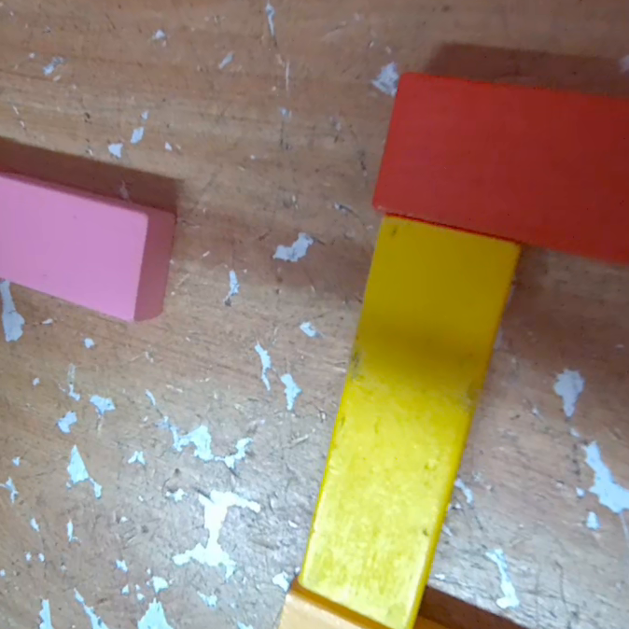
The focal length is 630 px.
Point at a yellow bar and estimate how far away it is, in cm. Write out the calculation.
Pixel: (441, 275)
Edge pixels: (356, 612), (452, 230)
Apparent size = sqrt((452 - 356)^2 + (612 - 230)^2) = 394 px
Real size: about 8.9 cm
Distance from the camera = focal length * real size / apparent size = 630 * 8.9 / 394 = 14.2 cm
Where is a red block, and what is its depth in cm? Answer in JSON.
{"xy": [541, 167], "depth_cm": 12.8}
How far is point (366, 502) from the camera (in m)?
0.15
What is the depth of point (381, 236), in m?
0.14
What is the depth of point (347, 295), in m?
0.16
